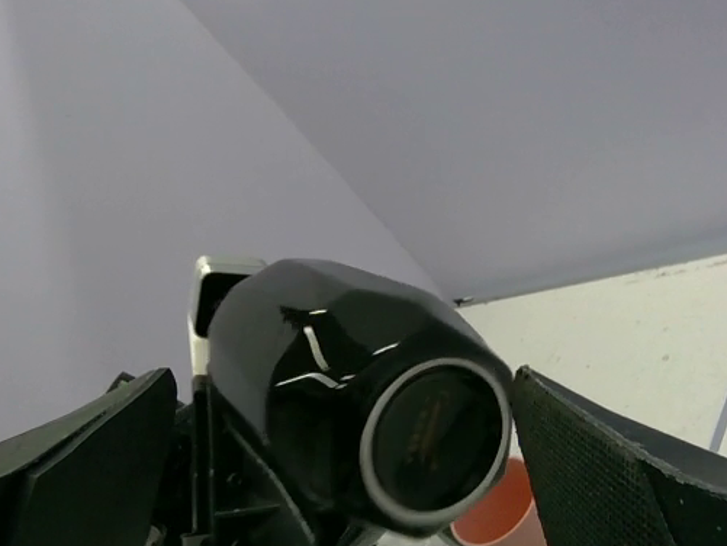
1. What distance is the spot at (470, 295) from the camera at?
109.9cm
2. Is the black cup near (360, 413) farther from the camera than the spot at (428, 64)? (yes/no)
no
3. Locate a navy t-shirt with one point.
not found
